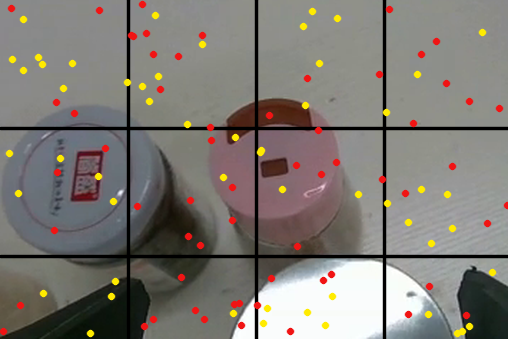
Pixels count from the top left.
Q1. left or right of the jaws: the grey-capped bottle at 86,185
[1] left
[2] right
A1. 1

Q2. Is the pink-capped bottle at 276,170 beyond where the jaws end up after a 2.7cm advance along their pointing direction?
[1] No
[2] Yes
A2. 2

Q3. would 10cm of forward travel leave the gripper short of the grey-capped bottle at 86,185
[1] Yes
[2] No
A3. 2

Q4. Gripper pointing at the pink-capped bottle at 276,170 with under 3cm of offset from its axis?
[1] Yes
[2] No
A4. 1

